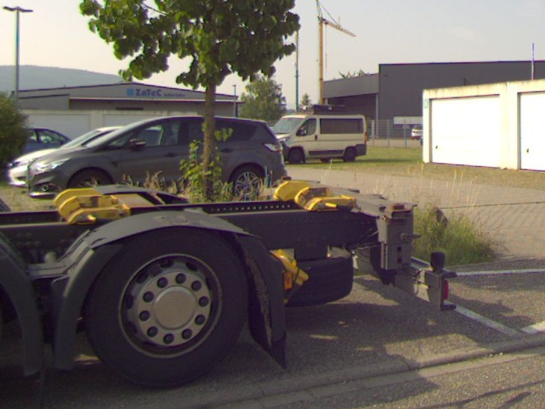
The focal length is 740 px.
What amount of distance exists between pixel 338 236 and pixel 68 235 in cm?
189

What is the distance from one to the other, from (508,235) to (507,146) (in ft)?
54.6

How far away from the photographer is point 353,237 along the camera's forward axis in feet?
18.7

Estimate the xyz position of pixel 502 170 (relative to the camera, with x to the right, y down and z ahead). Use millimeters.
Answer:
(6903, -905, 21445)

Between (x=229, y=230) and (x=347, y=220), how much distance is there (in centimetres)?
134

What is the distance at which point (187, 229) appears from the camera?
4529 mm

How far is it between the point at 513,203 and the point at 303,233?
27.0 ft

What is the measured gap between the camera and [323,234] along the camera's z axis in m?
5.70

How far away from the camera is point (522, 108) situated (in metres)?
24.4

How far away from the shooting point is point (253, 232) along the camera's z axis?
553cm

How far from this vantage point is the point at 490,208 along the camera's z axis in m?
12.0

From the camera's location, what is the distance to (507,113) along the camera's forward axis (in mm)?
25011

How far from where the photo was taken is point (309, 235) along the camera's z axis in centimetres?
565

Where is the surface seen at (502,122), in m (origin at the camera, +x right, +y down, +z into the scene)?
(8.23, -2.75, 25.31)

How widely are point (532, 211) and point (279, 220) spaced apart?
7.20m

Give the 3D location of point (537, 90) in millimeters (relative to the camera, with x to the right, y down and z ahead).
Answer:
(8933, -3643, 23588)

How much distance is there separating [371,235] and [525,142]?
823 inches

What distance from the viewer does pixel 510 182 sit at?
17.3m

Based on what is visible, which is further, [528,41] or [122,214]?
[528,41]
